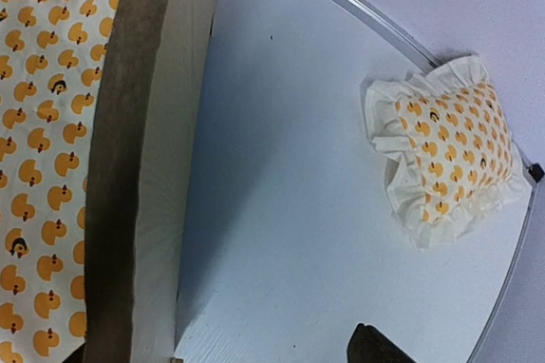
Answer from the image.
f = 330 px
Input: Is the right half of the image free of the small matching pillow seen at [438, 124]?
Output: No
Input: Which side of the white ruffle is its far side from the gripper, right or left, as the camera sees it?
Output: Right
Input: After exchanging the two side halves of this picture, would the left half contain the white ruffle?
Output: Yes
